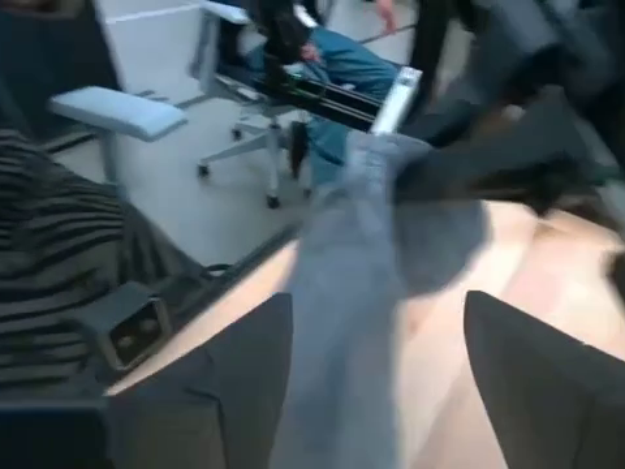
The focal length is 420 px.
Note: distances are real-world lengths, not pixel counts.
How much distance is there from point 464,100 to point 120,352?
266mm

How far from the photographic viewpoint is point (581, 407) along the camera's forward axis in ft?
0.196

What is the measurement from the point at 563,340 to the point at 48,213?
72.9 centimetres

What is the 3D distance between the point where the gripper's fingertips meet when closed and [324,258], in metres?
0.050

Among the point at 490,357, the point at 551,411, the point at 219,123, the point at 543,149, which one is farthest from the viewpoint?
the point at 219,123

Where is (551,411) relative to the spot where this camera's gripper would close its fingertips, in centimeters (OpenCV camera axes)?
(2.2, 1.0, -4.1)

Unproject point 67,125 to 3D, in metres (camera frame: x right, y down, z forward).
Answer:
(-1.147, -0.510, 2.047)

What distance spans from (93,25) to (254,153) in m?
0.927

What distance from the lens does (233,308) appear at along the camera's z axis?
360 millimetres

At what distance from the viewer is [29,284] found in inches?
22.84

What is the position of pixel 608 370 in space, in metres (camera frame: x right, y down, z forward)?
(0.047, 0.022, 0.063)

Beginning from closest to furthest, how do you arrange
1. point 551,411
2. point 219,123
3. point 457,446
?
1. point 551,411
2. point 457,446
3. point 219,123

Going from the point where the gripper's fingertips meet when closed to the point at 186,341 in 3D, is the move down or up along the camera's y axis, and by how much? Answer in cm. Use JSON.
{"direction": "down", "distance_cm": 6.4}

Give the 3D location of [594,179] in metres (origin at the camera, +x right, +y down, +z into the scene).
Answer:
(0.089, -0.017, 0.126)

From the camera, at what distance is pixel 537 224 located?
0.468 m

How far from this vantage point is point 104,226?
652 mm

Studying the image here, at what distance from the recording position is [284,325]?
0.091 m

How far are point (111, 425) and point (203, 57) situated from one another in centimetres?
186.9

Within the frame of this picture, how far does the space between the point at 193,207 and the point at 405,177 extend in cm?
170.1

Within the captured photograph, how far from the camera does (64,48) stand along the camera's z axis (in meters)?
1.929

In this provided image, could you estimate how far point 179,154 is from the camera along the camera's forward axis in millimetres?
2094

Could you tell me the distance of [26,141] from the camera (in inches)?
29.89

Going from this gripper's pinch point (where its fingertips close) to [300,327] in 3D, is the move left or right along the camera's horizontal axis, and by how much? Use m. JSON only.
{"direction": "left", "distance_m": 0.022}

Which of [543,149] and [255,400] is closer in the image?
[255,400]

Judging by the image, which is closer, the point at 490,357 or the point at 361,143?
the point at 490,357

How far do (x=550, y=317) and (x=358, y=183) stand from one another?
0.302 meters

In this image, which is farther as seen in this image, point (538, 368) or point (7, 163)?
point (7, 163)
